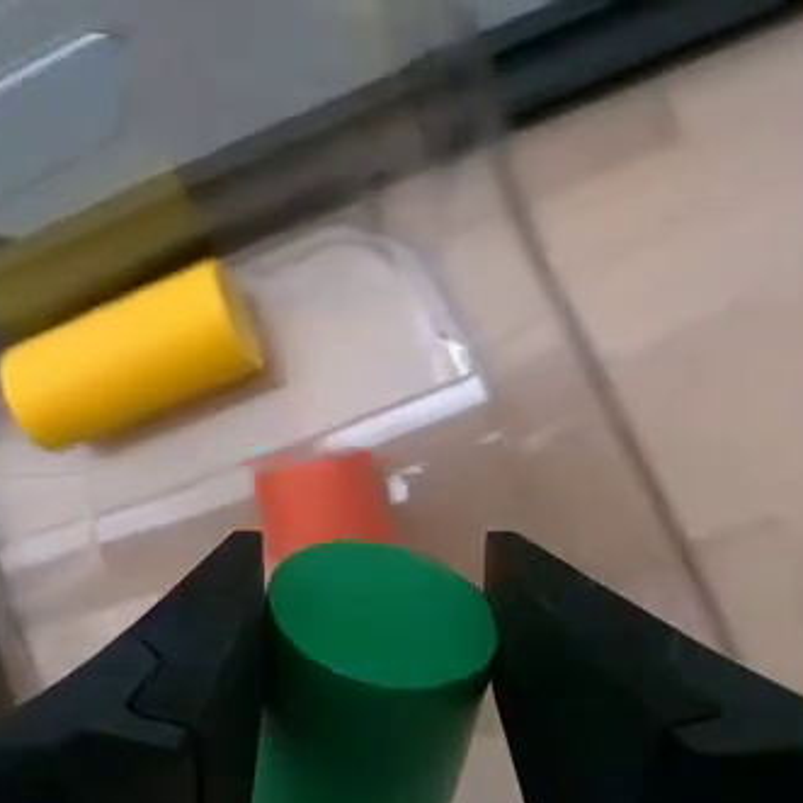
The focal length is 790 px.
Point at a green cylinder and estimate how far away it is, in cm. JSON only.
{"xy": [382, 617], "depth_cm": 8.9}
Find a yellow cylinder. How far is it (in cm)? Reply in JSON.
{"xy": [161, 348], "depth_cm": 18.3}
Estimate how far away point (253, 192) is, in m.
0.196
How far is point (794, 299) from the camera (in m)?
0.182
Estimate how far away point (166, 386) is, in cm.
18.8
